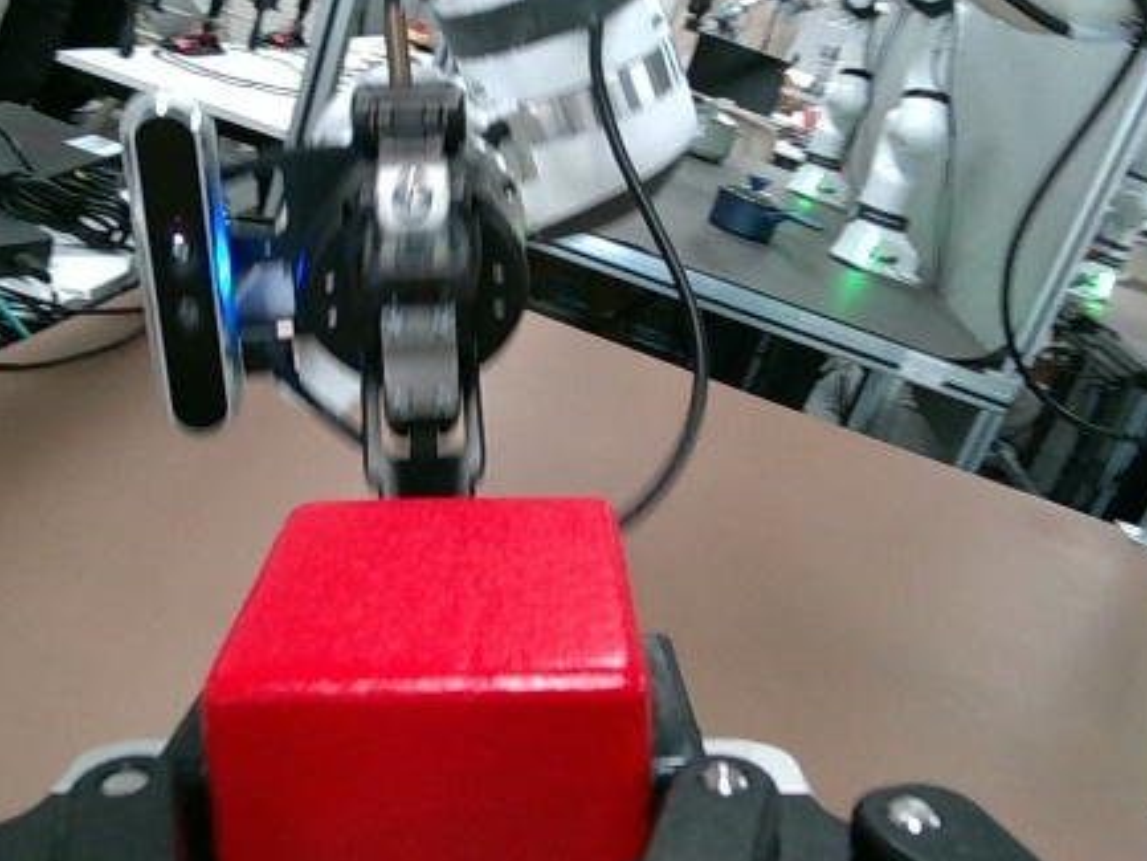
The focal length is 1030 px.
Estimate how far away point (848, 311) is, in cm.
192.5
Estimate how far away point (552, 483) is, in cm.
88.6
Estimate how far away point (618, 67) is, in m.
0.414
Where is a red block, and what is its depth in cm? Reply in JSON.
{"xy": [433, 706], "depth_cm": 11.0}
